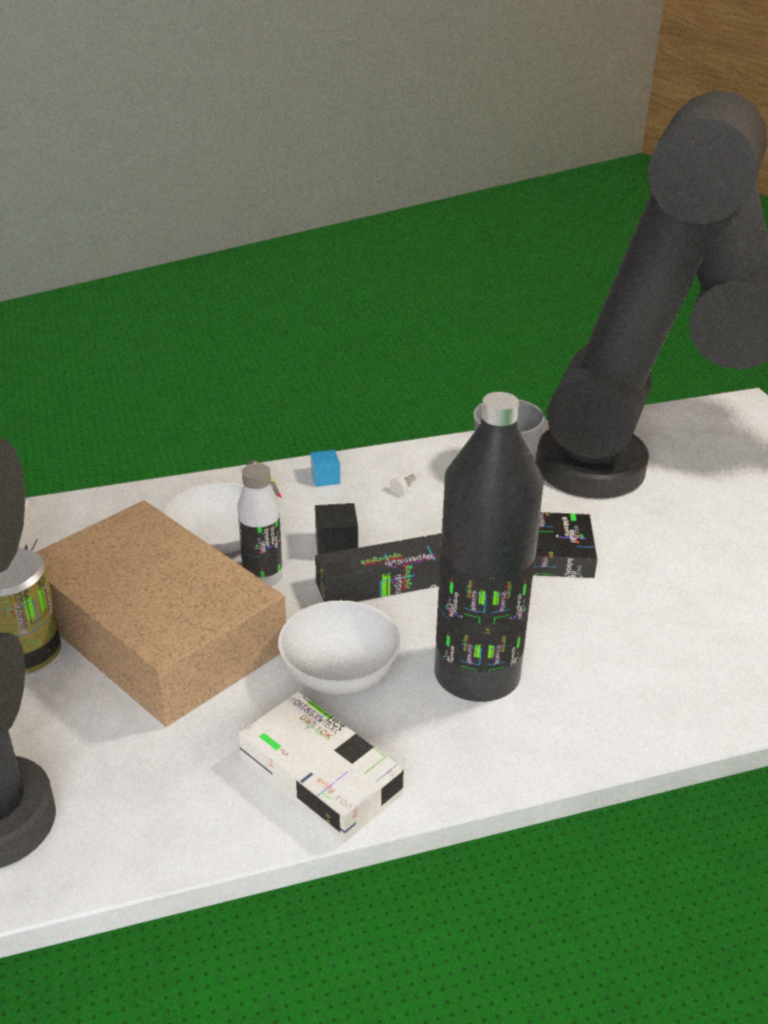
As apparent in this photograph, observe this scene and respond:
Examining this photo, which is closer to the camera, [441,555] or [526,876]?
[441,555]

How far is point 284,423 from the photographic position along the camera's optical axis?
8.989 feet

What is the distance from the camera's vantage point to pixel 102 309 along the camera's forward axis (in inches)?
129.15

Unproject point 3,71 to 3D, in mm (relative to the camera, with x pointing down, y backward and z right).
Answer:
(-1226, -3005, -1059)

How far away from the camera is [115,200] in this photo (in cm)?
337.6

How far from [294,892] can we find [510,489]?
943 millimetres

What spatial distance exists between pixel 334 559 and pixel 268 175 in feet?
9.075

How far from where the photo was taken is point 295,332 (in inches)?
124.74

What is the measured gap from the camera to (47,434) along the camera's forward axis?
2.681m

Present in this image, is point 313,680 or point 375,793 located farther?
point 313,680

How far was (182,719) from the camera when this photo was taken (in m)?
1.030

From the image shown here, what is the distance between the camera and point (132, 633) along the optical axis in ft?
3.349

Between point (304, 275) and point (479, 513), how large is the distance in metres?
2.719

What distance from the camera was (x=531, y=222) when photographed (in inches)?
155.01

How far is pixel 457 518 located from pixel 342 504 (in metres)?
0.321

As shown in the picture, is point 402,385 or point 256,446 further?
point 402,385

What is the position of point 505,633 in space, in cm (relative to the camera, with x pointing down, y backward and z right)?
(11.3, -100.8, 11.3)

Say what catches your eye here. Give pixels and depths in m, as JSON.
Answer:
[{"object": "bolt", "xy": [401, 484], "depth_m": 1.330}, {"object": "box", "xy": [379, 569], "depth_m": 1.159}]
